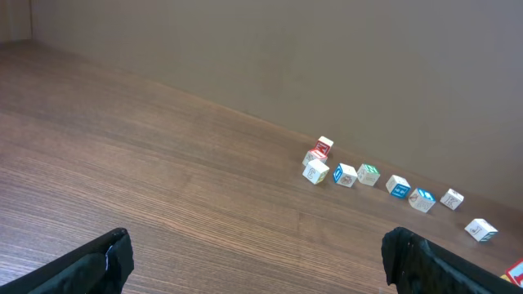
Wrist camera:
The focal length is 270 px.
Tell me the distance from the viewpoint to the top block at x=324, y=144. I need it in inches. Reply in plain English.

The camera sees the top block at x=324, y=144 at a depth of 22.0 inches.

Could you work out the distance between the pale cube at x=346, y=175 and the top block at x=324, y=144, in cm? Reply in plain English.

The real-world distance between the pale cube at x=346, y=175 and the top block at x=324, y=144 is approximately 10.0 centimetres.

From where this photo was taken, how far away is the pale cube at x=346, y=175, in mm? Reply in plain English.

In camera coordinates, the pale cube at x=346, y=175 has a depth of 480 millimetres.

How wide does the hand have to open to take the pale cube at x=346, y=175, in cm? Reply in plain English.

From the image, the width of the pale cube at x=346, y=175 is estimated at 3.9 centimetres.

